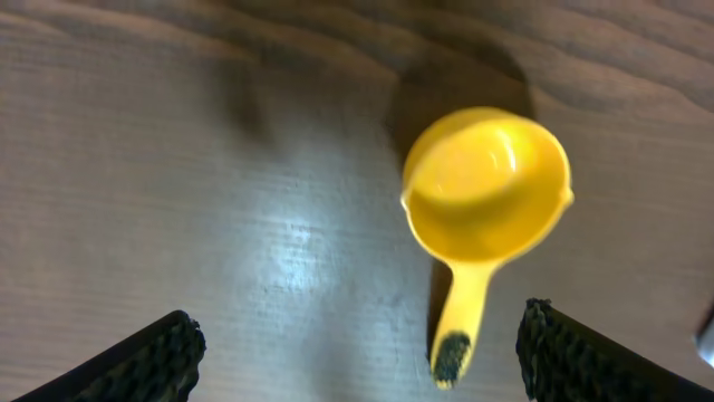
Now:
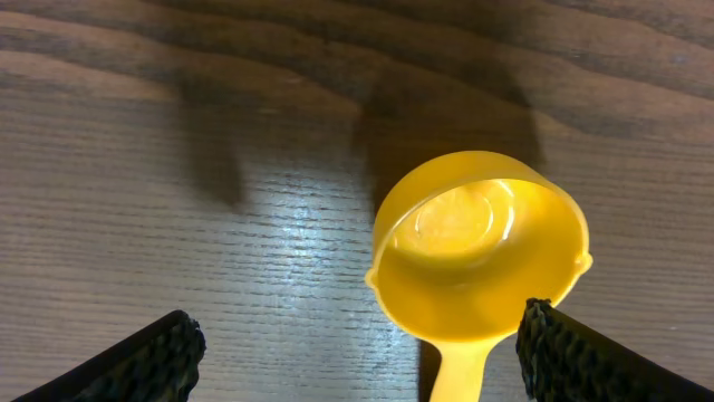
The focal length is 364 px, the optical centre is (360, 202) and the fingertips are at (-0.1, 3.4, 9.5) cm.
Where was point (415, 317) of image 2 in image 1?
[434, 242]
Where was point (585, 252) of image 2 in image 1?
[567, 187]
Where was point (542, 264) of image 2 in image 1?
[533, 201]
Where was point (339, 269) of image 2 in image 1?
[369, 209]
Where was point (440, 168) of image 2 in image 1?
[460, 119]
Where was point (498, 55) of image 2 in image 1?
[504, 40]
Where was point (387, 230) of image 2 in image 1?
[419, 162]
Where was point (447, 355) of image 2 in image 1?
[457, 274]
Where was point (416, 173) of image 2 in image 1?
[439, 123]
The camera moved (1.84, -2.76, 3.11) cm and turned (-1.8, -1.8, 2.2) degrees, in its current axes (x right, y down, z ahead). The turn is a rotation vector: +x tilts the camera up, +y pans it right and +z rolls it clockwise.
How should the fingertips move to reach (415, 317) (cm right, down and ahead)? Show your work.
In image 1: (434, 242)
Lens distortion: small
Corrected for the turn = (434, 242) rotated by (1.8, 1.8, -2.2) degrees = (447, 228)
Disparity in y = 228 - 317 = -89 px
Pixels from centre = 228 - 202 = 26 px
Depth = (focal length · move down - pixels from centre · move ahead) / disparity = (364 · (-2.76) - 26 · 3.11) / (-89) = (-1004.64 - 80.86) / (-89) = -1085.5 / (-89) = 12.2 cm
Right of the camera = (x - centre x) · depth / focal length = (415 - 360) · 12.2 / 364 = 1.8 cm
Down from the camera = (y - centre y) · depth / focal length = (317 - 202) · 12.2 / 364 = 3.9 cm
Offset = (right, down, depth) - fingertips = (1.8, 3.9, 12.2) - (-0.1, 3.4, 9.5) = (1.9, 0.5, 2.7) cm
Would the fingertips close on that exact spot? no
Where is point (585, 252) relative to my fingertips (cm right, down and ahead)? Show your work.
In image 1: (567, 187)
Lens distortion: small
Corrected for the turn = (567, 187) rotated by (1.8, 1.8, -2.2) degrees = (582, 167)
Disparity in y = 167 - 252 = -85 px
Pixels from centre = 167 - 202 = -35 px
Depth = (focal length · move down - pixels from centre · move ahead) / disparity = (364 · (-2.76) - (-35) · 3.11) / (-85) = (-1004.64 - (-108.85)) / (-85) = -895.79 / (-85) = 10.5 cm
Right of the camera = (x - centre x) · depth / focal length = (585 - 360) · 10.5 / 364 = 6.5 cm
Down from the camera = (y - centre y) · depth / focal length = (252 - 202) · 10.5 / 364 = 1.4 cm
Offset = (right, down, depth) - fingertips = (6.5, 1.4, 10.5) - (-0.1, 3.4, 9.5) = (6.6, -2.0, 1.0) cm
Would the fingertips close on that exact spot? no
